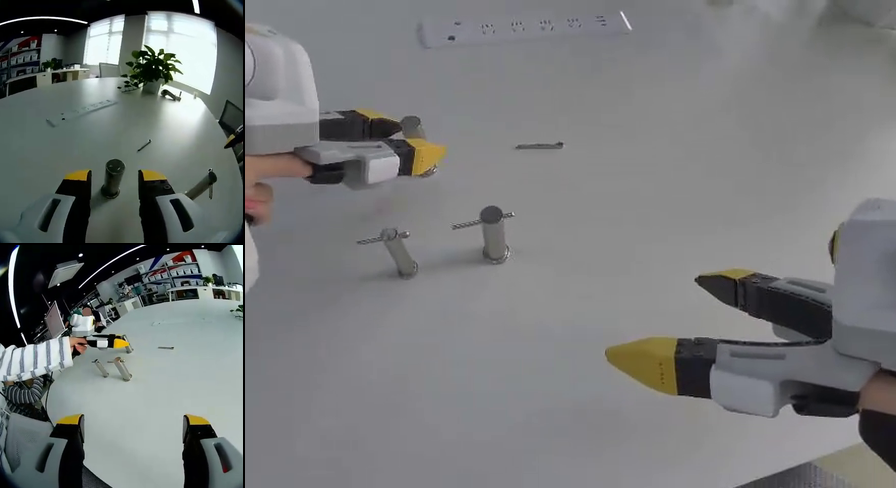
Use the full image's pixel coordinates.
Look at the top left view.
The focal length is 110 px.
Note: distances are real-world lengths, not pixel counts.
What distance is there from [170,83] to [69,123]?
238.4 cm

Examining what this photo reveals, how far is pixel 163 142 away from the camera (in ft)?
0.845

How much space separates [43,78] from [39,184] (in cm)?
271.1

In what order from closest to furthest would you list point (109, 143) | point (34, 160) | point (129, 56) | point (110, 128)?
point (34, 160)
point (109, 143)
point (110, 128)
point (129, 56)

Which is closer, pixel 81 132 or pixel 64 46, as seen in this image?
pixel 81 132

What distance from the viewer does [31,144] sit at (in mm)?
167

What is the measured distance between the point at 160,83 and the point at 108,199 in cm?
77.0

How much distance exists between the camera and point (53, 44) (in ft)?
10.498

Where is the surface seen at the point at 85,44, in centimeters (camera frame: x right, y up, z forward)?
(-129.7, 296.7, 316.5)

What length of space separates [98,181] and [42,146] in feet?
0.457

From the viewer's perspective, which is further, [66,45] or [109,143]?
[66,45]

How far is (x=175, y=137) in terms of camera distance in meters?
0.286

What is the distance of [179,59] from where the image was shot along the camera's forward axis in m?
1.816

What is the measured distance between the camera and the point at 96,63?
3223mm

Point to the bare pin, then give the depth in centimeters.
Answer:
(113, 177), 9.7 centimeters

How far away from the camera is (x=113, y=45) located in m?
2.673

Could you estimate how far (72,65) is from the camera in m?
2.986

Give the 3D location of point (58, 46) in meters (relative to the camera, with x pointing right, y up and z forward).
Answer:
(-2.869, 3.575, 3.463)
